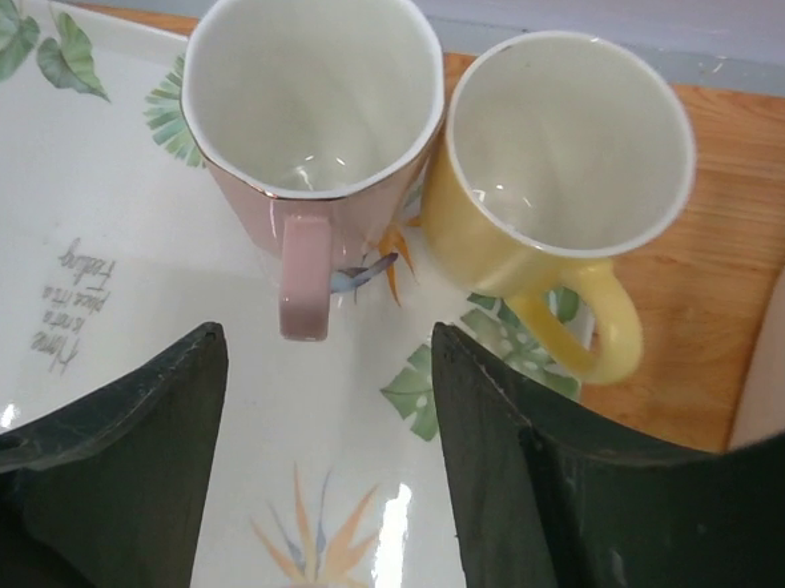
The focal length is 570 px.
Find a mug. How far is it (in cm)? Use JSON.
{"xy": [562, 172], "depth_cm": 24.5}
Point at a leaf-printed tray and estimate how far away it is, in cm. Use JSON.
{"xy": [9, 238], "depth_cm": 28.3}
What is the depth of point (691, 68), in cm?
31.5
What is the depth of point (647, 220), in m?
0.19
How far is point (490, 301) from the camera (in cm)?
27.1
